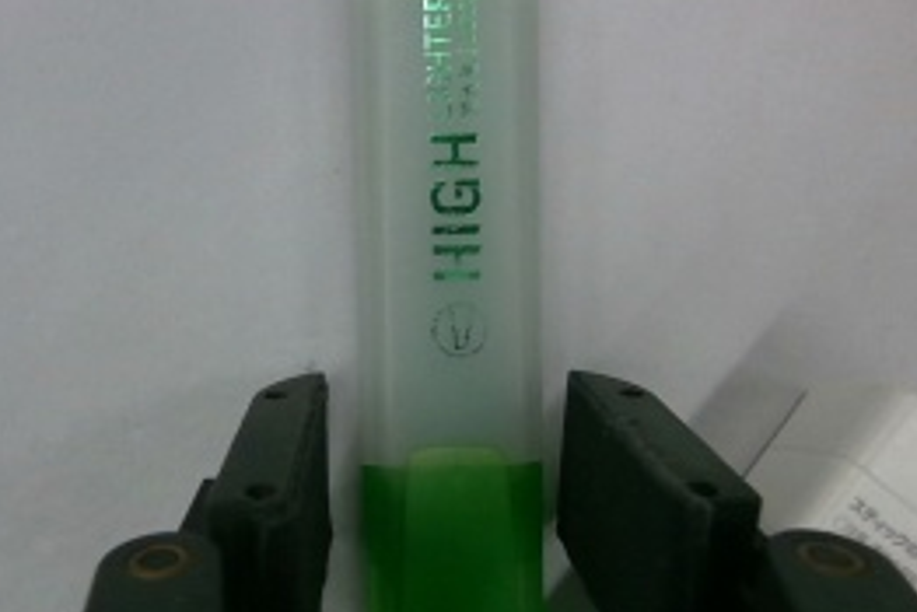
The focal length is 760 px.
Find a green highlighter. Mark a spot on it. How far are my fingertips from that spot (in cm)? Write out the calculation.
Where the fingertips would meet: at (449, 432), depth ≈ 11.4 cm
Green highlighter: at (442, 12), depth ≈ 9.5 cm
Forward = object depth − fingertip depth = 9.5 − 11.4 = -1.9 cm
Right of the fingertips ≈ -0.2 cm
Down from the fingertips ≈ -5.4 cm
Straight-line distance = √(forward² + right² + down²) = √((-1.9)² + (-0.2)² + (-5.4)²) = 5.7 cm
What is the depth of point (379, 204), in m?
0.097
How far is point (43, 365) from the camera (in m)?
0.109
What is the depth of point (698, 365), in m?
0.110
